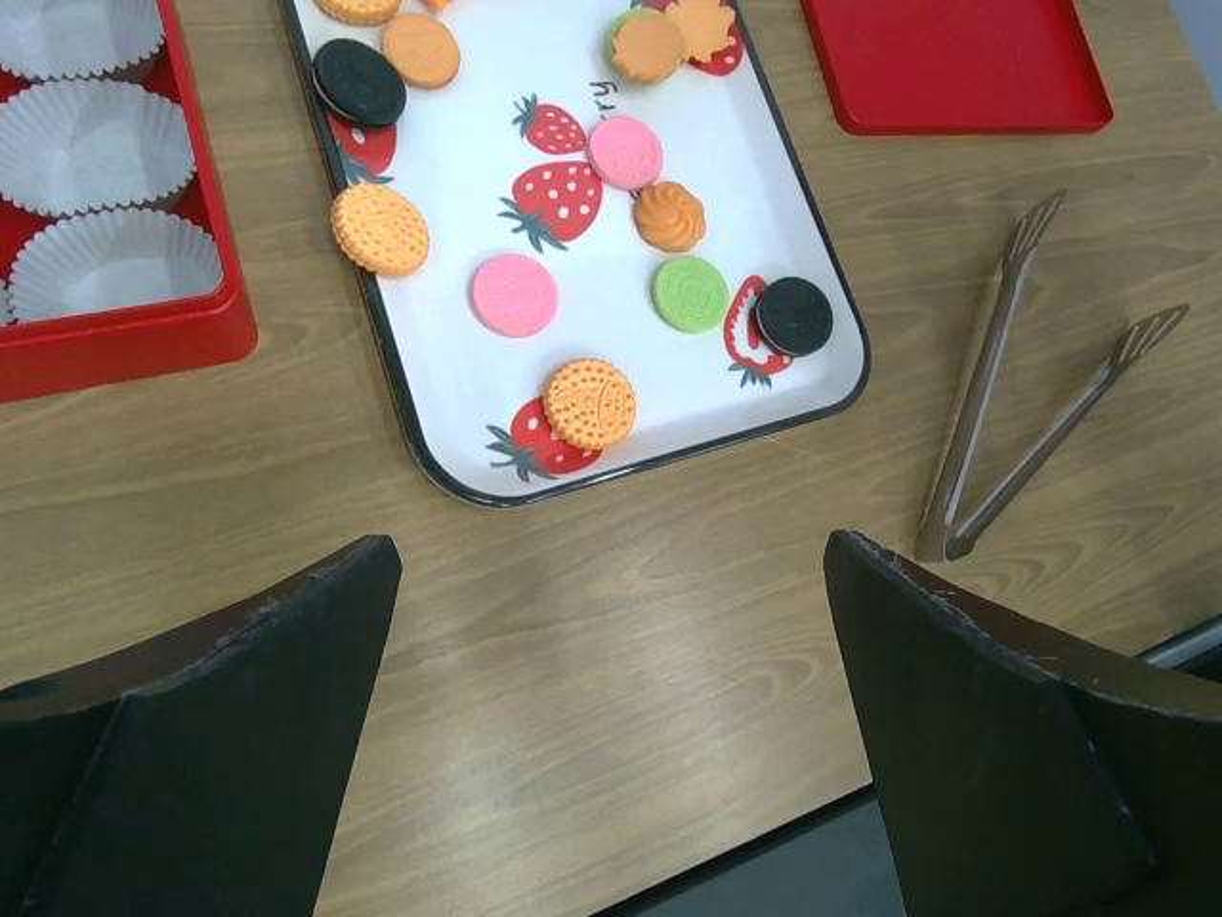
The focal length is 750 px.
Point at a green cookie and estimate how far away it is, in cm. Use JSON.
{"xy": [690, 287], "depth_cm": 41.8}
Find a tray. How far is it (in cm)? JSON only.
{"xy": [715, 390], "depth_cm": 41.2}
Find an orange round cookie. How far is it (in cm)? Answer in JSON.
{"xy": [422, 48], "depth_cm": 39.8}
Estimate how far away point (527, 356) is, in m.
0.384
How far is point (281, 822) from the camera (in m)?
0.101
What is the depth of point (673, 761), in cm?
36.4
